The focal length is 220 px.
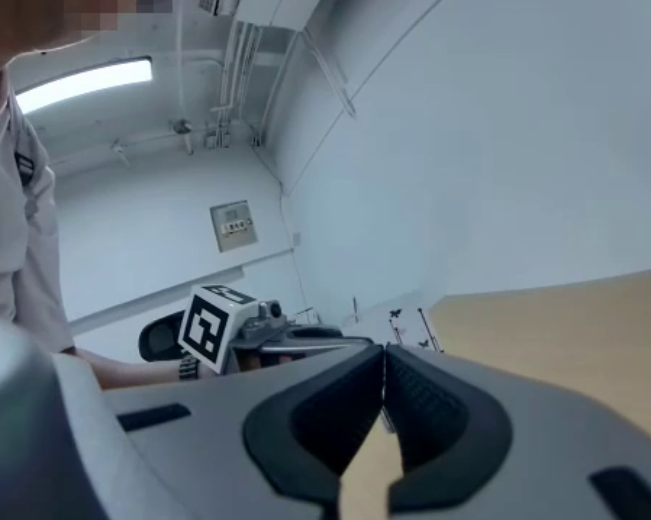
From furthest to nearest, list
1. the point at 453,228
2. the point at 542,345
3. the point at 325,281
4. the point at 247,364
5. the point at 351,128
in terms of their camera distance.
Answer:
1. the point at 325,281
2. the point at 351,128
3. the point at 453,228
4. the point at 542,345
5. the point at 247,364

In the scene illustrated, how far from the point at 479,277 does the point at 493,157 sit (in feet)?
1.800

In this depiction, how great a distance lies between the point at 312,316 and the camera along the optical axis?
2796 mm

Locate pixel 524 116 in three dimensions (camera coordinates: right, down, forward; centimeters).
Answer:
(66.3, -50.6, 46.5)

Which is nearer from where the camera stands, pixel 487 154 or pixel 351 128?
pixel 487 154

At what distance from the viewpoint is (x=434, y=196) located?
0.935 meters

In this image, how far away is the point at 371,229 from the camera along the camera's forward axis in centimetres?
143.0

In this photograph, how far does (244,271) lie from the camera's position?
2.571 m

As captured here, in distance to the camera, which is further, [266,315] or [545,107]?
[545,107]

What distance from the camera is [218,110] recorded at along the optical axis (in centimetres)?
203.5

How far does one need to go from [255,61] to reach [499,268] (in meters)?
2.482

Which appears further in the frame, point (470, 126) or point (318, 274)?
point (318, 274)

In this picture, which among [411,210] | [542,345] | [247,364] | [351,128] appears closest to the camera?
[247,364]

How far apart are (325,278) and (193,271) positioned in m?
1.440

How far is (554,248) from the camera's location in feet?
1.704

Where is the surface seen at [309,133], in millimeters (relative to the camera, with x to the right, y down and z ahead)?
(-175, -1075, 1747)

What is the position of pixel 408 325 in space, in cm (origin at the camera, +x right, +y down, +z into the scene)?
(7.6, 6.3, 19.4)

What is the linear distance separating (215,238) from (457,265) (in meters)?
2.433

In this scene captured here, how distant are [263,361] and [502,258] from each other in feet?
3.131

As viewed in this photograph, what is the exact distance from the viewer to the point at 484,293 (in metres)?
0.839

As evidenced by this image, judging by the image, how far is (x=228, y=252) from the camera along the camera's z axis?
2498 mm

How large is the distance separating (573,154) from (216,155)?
317.1 cm

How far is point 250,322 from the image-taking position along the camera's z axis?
0.232m
